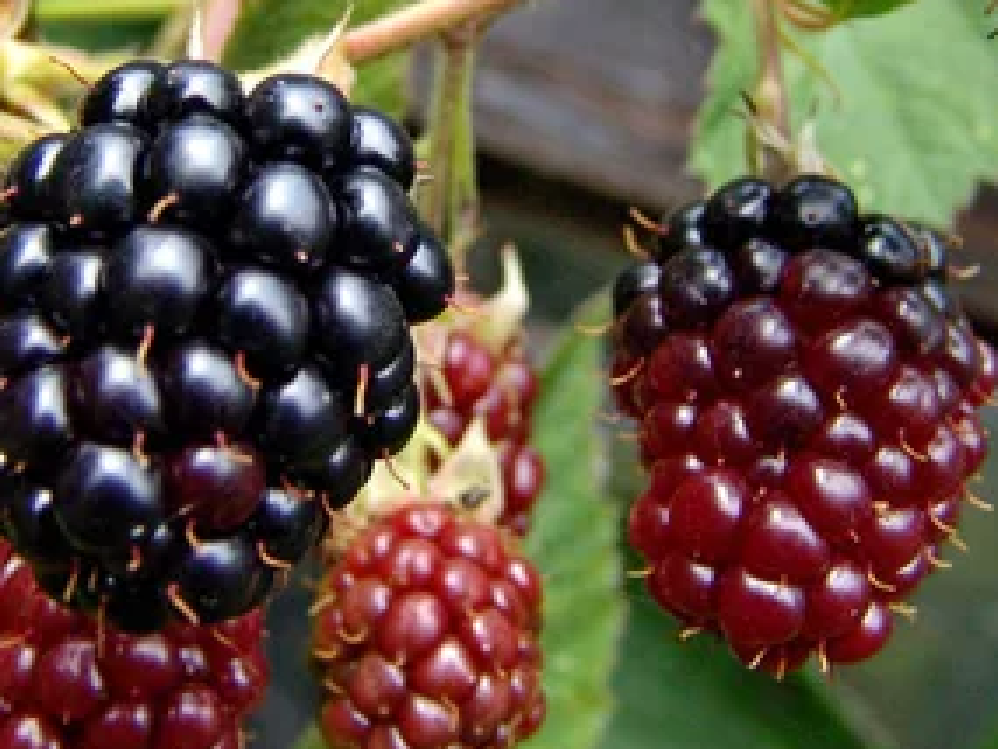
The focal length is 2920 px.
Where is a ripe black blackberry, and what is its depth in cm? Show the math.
Position in the image: (201, 334)
Endpoints: (103, 607), (292, 75)
Span in pixels = √((292 - 103)² + (607 - 75)²) = 565 px
Real span ≈ 1.9 cm
Distance from the camera = focal length × real span / span in pixels = 2920 × 1.9 / 565 = 9.8 cm
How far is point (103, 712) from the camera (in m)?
0.11
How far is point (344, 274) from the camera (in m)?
0.10
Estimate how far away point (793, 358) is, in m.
0.11
